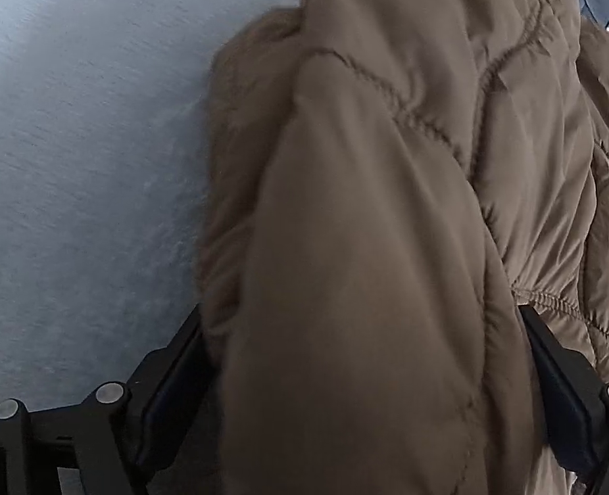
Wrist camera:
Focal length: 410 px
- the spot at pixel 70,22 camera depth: 127 mm
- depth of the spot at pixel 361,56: 84 mm
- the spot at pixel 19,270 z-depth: 106 mm
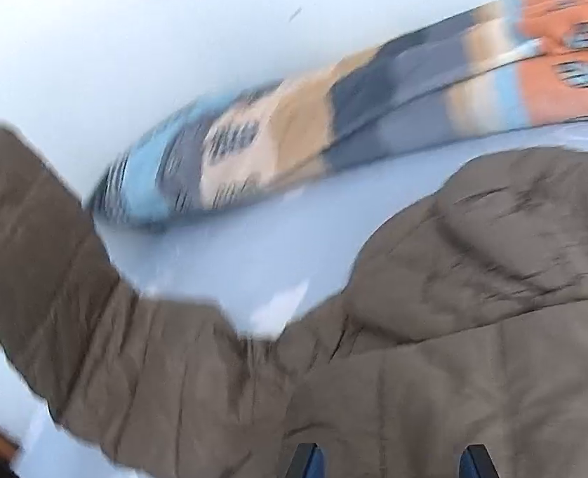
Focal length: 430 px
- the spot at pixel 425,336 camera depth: 270 mm
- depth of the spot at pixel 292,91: 743 mm
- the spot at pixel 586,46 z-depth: 407 mm
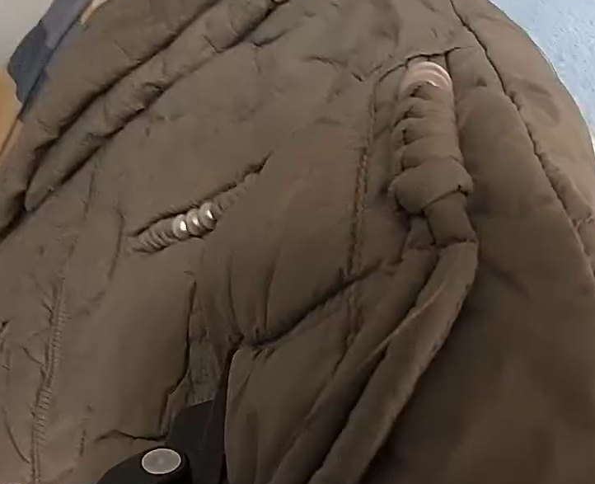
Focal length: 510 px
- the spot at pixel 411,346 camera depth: 72 mm
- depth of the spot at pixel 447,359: 72 mm
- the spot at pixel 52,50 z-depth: 709 mm
